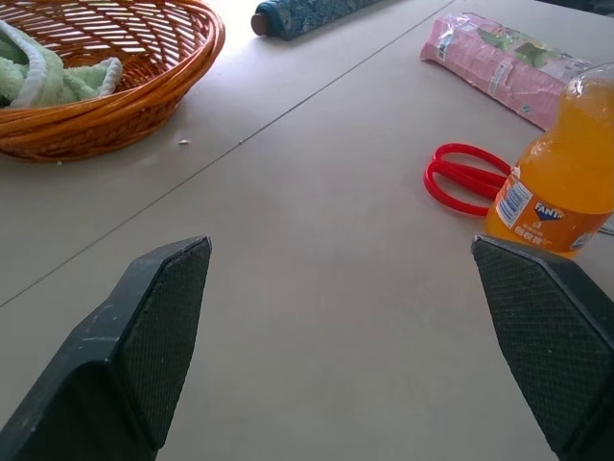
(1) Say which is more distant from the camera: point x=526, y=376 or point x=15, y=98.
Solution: Point x=15, y=98, I'd say.
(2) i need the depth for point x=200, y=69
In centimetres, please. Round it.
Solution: Estimated at 31 cm.
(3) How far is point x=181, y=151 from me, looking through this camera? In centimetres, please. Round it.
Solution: I'd estimate 32 cm.
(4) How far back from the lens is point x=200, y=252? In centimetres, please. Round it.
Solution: Estimated at 9 cm.
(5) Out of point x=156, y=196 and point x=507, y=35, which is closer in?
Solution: Point x=156, y=196 is the nearer one.
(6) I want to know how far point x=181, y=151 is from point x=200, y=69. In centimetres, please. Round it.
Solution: 7 cm or so.
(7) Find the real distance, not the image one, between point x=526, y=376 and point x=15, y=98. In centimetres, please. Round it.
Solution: Best guess: 33 cm.
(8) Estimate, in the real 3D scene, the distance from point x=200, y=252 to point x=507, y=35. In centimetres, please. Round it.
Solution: Approximately 41 cm.
